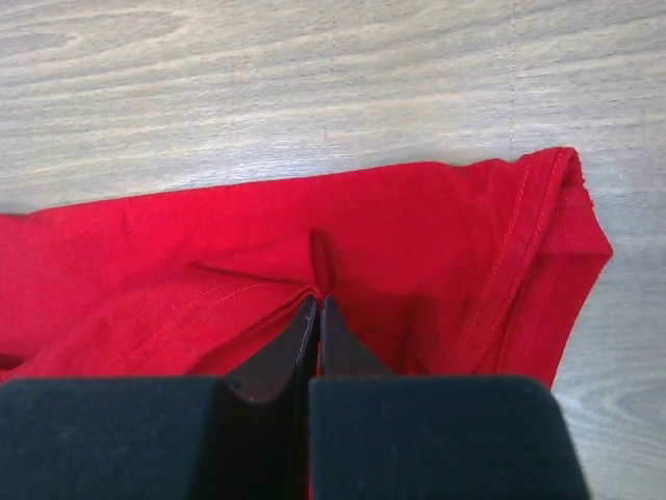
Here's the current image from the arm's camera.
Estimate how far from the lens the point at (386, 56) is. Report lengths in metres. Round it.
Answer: 0.16
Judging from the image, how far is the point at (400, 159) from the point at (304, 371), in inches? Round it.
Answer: 4
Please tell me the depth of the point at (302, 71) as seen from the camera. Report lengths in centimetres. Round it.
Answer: 17
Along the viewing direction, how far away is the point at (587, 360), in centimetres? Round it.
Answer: 15
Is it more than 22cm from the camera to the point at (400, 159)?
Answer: no
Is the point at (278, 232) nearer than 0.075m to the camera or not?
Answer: no
